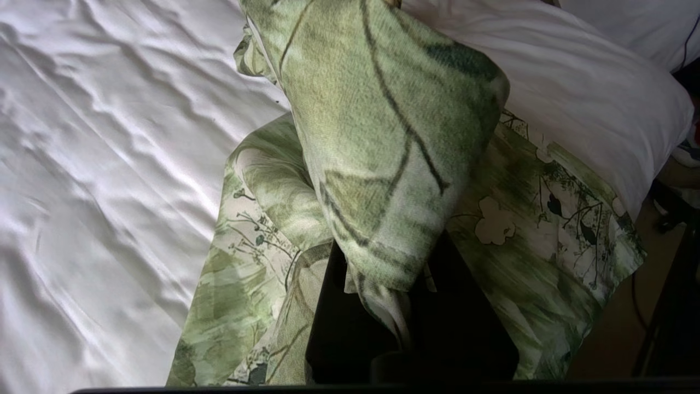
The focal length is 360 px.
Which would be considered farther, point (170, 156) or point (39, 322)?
point (170, 156)

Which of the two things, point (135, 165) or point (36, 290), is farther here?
point (135, 165)

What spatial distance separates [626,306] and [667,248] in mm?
240

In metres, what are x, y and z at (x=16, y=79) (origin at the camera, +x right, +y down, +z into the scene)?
(-0.324, -0.120, 0.339)

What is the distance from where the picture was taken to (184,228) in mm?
302

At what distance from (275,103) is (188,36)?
13.3cm

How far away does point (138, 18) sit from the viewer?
1.278 ft

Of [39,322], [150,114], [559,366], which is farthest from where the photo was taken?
[150,114]

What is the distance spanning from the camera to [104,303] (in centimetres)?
26.6

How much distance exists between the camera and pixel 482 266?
316mm

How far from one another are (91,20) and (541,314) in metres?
0.543

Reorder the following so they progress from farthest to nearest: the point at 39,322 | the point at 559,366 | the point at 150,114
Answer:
the point at 150,114, the point at 559,366, the point at 39,322

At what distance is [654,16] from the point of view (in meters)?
0.814

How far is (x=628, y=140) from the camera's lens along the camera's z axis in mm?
405

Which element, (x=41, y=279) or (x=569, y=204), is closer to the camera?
(x=41, y=279)

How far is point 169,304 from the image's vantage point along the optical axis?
0.883 feet

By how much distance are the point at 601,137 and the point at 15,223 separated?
57.7 cm

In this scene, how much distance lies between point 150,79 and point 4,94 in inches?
4.96

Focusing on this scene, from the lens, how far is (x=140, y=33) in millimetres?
382

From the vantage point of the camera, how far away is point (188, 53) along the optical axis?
1.251 ft

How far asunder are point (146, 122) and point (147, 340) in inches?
7.95

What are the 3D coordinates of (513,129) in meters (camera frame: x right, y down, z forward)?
(0.174, -0.078, 0.374)

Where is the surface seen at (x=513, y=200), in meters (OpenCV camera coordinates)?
(0.159, -0.002, 0.342)
